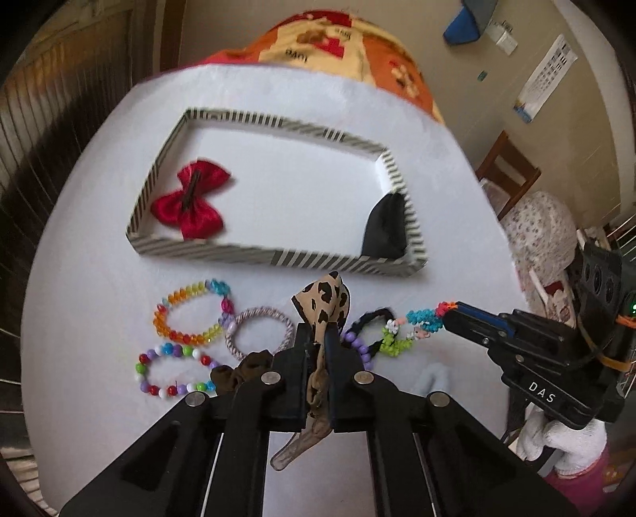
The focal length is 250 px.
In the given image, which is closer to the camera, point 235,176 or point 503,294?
point 235,176

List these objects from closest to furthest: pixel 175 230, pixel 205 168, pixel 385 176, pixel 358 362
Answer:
pixel 358 362 < pixel 175 230 < pixel 205 168 < pixel 385 176

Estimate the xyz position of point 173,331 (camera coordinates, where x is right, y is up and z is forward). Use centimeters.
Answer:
(-12.6, -5.7, 18.2)

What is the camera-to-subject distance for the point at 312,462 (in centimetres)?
17.5

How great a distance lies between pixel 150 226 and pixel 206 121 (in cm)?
19.3

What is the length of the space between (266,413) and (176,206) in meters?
0.232

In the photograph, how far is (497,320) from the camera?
151 millimetres

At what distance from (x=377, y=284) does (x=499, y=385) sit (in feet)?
0.970

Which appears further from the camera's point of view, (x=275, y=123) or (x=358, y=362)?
(x=275, y=123)

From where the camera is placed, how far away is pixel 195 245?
0.196m

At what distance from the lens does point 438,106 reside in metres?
0.695

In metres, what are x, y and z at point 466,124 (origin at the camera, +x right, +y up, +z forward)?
(0.621, 0.599, 0.758)

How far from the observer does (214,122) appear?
29.5cm

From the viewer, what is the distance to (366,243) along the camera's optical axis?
0.273m

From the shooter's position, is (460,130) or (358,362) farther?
(460,130)

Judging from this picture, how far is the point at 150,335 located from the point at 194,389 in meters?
0.063

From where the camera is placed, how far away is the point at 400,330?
0.819 feet

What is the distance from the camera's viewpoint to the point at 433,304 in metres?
0.305

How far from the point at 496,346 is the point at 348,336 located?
5.42 inches

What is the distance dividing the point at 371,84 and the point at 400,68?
0.198m

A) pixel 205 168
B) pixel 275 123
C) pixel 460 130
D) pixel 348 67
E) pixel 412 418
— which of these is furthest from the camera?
pixel 460 130

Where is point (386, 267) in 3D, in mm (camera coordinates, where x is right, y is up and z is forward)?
(77, -1, 270)

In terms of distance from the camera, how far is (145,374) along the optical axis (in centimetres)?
15.9
